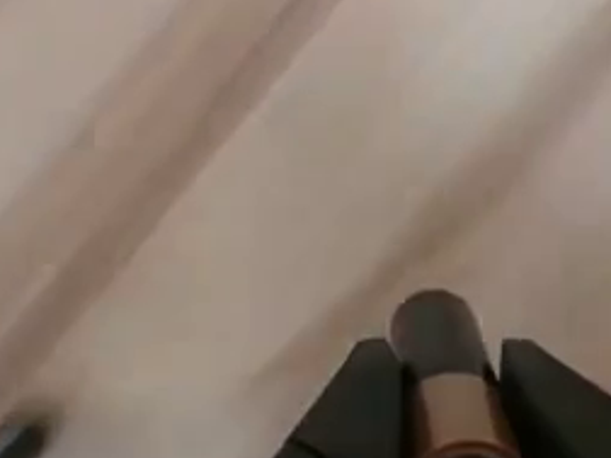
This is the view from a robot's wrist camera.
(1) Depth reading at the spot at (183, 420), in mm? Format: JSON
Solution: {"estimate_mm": 159}
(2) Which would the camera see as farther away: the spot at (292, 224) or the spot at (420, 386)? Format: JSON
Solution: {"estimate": "spot at (292, 224)"}
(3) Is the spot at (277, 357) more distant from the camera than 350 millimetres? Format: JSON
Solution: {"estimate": false}
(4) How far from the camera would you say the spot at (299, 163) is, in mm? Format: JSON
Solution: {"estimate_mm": 155}
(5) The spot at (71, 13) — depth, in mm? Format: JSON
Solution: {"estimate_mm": 152}
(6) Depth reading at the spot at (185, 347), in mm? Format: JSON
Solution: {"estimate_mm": 158}
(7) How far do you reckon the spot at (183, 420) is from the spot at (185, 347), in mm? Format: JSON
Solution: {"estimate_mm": 15}
